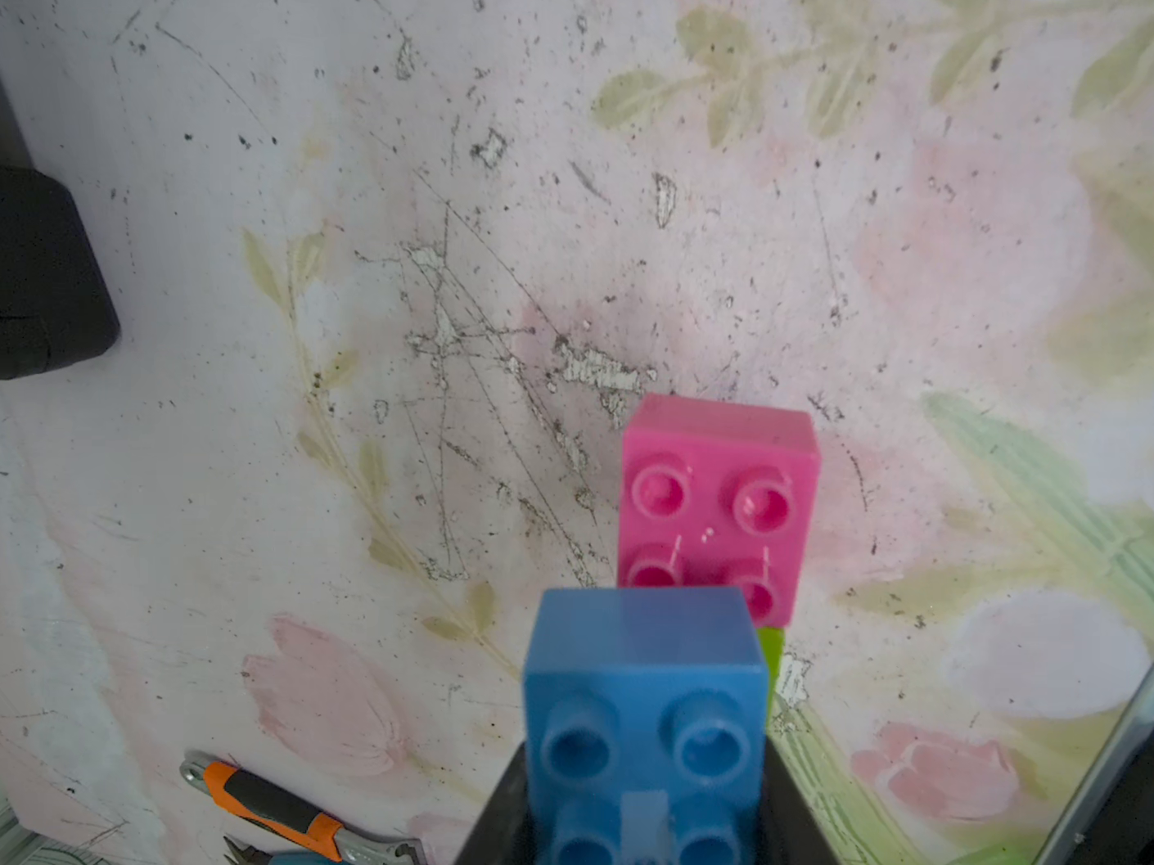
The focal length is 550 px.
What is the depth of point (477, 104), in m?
0.186
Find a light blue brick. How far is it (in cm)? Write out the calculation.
Position in the image: (646, 671)
Edge pixels: (528, 775), (761, 775)
Size in the image = 761 - 528 = 233 px
Real size ≈ 3.0 cm
Distance from the camera = focal length × real size / size in the image = 550 × 3.0 / 233 = 7.1 cm
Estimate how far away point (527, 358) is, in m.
0.215
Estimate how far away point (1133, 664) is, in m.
0.205
